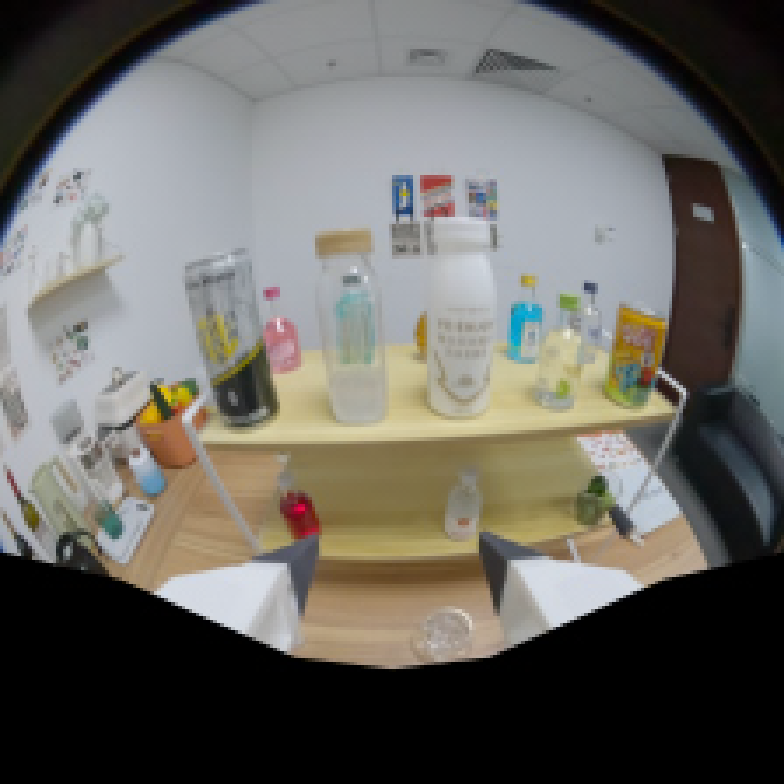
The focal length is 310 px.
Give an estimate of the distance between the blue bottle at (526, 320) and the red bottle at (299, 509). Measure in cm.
31.7
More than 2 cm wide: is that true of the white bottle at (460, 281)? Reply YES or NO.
YES
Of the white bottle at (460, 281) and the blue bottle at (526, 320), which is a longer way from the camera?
blue bottle
